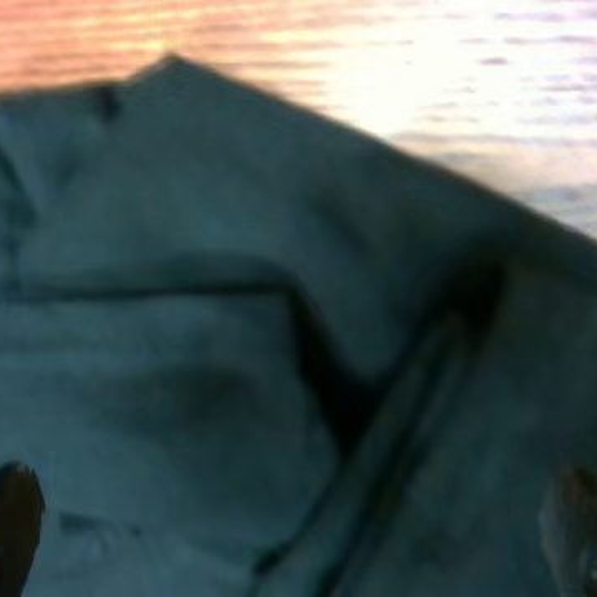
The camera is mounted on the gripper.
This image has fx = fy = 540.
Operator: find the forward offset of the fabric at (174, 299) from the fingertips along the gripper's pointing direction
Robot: 5.8 centimeters
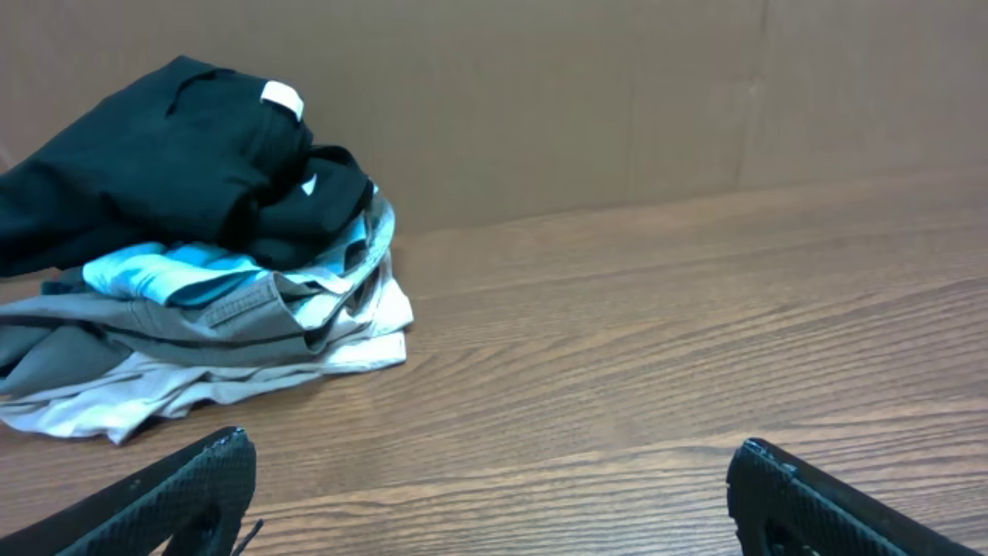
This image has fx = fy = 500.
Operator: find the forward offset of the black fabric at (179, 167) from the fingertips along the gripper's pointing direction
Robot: 25.3 centimeters
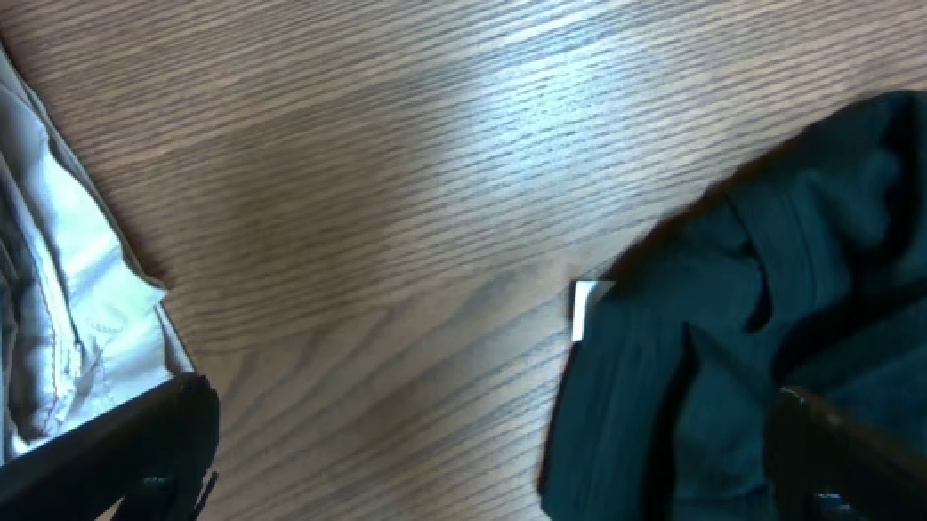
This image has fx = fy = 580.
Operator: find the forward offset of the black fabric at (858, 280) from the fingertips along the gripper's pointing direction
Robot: 12.5 centimeters
